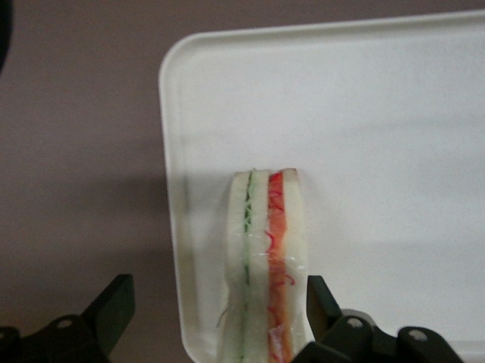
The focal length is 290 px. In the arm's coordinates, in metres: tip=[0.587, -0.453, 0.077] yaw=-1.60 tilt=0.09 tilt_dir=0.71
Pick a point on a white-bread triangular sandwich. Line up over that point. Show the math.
White-bread triangular sandwich: at (266, 258)
Where the gripper would land: (223, 277)
Error right in the picture ≈ 0.025 m
Error up in the picture ≈ 0.014 m
Picture right, in the arm's axes = (cos(yaw), sin(yaw)) = (cos(-1.60), sin(-1.60)) = (-0.029, -1.000)
Picture up, in the arm's axes = (-sin(yaw), cos(yaw)) = (1.000, -0.029)
Move = error right × picture right + error up × picture up = 0.025 × (-0.029, -1.000) + 0.014 × (1.000, -0.029) = (0.013, -0.025) m
Target = tip + move = (0.587, -0.453) + (0.013, -0.025) = (0.600, -0.478) m
Length of the move = √(0.013² + (-0.025)²) = 0.028 m
Lined up before the move (within 0.02 m)? 0.028 ≥ 0.02, so no
